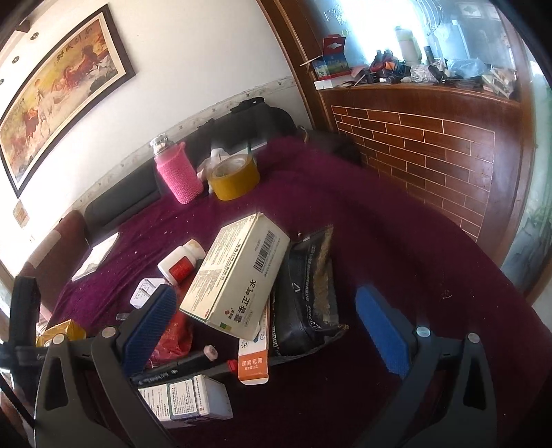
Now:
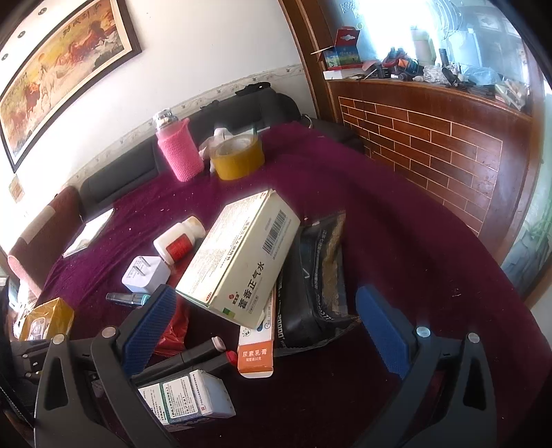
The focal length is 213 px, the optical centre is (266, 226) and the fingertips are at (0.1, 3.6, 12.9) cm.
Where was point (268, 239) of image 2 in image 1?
[259, 258]
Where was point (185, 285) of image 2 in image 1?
[187, 304]
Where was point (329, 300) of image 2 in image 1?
[320, 310]
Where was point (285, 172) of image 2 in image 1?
[279, 189]
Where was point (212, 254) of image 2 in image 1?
[210, 275]
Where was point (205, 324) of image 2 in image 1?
[208, 339]
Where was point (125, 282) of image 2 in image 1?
[133, 303]
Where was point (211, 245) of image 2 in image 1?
[209, 266]
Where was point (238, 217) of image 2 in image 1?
[231, 239]
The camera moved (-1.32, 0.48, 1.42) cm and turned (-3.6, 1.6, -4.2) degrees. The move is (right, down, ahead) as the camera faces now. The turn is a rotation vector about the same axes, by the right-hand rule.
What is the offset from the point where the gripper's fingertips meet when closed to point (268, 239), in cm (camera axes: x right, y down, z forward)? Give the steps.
Same point in image 1: (259, 258)
Lens distortion: small
Corrected for the turn = (259, 258) rotated by (3.6, -1.6, 4.2) degrees = (251, 244)
Disparity in x = 251 - 268 = -17 px
Pixels from centre = 251 - 266 = -15 px
Depth = (focal length * move right - pixels from centre * move ahead) / disparity = (213 * (-1.32) - (-15) * 1.42) / (-17) = (-281.16 - (-21.3)) / (-17) = -259.86 / (-17) = 15.3 cm
Right of the camera = (x - centre x) * depth / focal length = (268 - 266) * 15.3 / 213 = 0.1 cm
Down from the camera = (y - centre y) * depth / focal length = (239 - 226) * 15.3 / 213 = 0.9 cm
From the fingertips = (right, down, depth) - fingertips = (0.1, 0.9, 15.3) - (0.1, 3.6, 12.9) = (0.0, -2.7, 2.4) cm
Between the fingers? no
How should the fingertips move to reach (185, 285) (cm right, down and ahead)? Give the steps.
Same point in image 1: (187, 304)
Lens distortion: too large to triangulate
Depth by eye ≈ 15.6 cm
Right of the camera ≈ -6.4 cm
Down from the camera ≈ 4.7 cm
From the fingertips = (right, down, depth) - fingertips = (-6.4, 4.7, 15.6) - (0.1, 3.6, 12.9) = (-6.5, 1.1, 2.7) cm
Between the fingers? no
